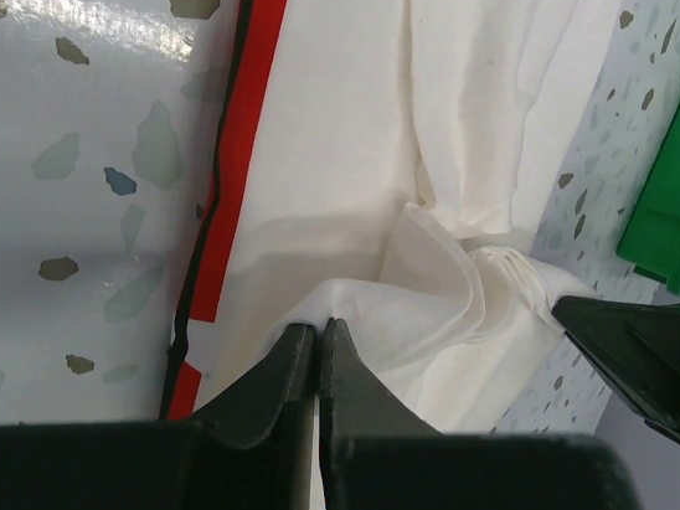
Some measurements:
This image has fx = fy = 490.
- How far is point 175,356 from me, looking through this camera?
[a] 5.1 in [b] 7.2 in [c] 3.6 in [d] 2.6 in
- [b]
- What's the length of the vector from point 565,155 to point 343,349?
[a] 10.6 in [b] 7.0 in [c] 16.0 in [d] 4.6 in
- [a]
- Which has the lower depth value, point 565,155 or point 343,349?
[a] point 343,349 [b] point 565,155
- [a]
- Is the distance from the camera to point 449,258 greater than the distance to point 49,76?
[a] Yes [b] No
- [a]
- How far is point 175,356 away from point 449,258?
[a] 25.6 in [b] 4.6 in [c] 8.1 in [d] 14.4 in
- [b]
